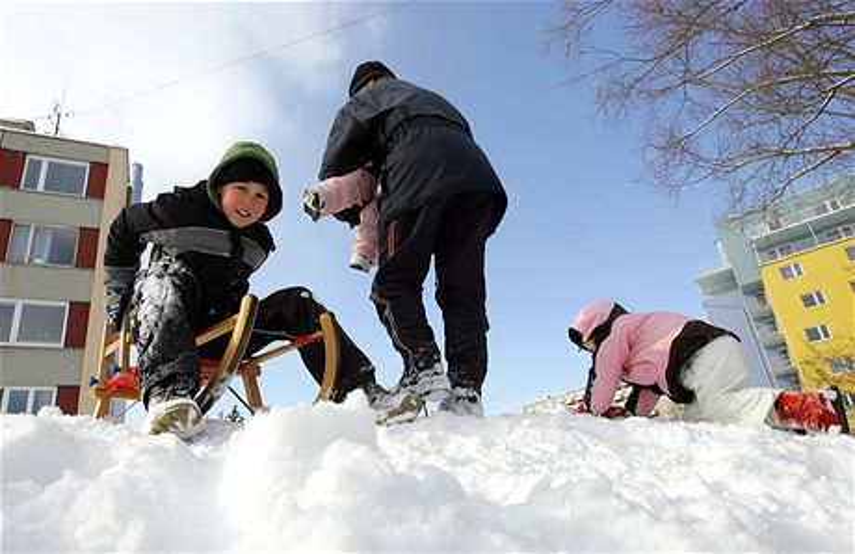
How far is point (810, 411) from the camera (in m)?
2.338
